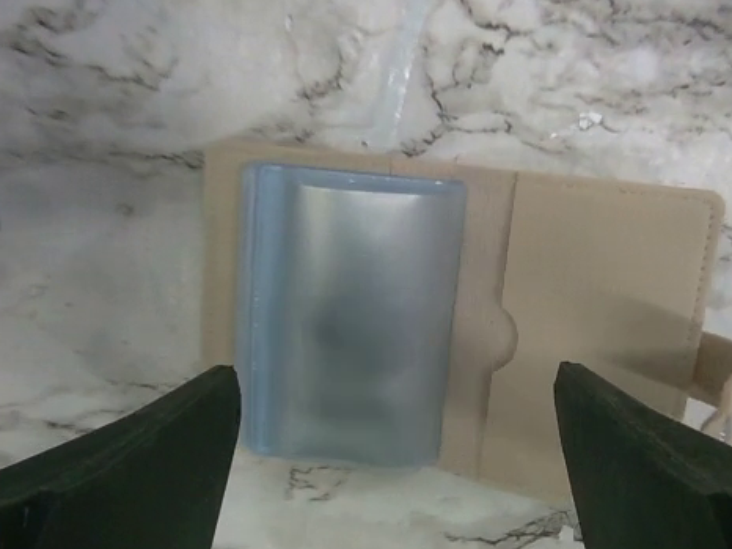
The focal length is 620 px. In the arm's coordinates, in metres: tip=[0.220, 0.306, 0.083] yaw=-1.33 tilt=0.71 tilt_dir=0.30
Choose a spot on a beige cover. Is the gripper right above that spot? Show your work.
Beige cover: at (585, 271)
Going straight down, the gripper lands at: (407, 339)
Error right in the picture ≈ 0.054 m
Error up in the picture ≈ 0.021 m
Picture right, in the arm's axes = (cos(yaw), sin(yaw)) = (cos(-1.33), sin(-1.33)) = (0.238, -0.971)
Picture up, in the arm's axes = (-sin(yaw), cos(yaw)) = (0.971, 0.238)
Move = error right · picture right + error up · picture up = 0.054 · (0.238, -0.971) + 0.021 · (0.971, 0.238) = (0.033, -0.047) m
New position = tip + move = (0.220, 0.306) + (0.033, -0.047) = (0.253, 0.259) m
Length of the move = √(0.033² + (-0.047)²) = 0.057 m
Lined up (within 0.02 m)? 0.057 ≥ 0.02, so no
